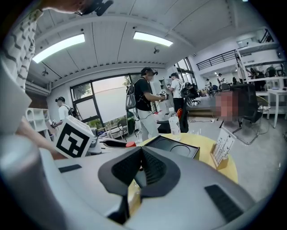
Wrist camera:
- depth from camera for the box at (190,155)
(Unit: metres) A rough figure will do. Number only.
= 0.20
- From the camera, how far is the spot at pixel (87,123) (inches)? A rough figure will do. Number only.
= 88
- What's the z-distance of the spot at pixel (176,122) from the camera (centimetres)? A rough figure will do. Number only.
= 38
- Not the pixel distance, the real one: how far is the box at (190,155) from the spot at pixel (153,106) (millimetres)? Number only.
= 3193
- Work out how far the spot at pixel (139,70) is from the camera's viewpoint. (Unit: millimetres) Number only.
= 2969
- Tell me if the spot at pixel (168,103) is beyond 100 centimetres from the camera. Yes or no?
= Yes
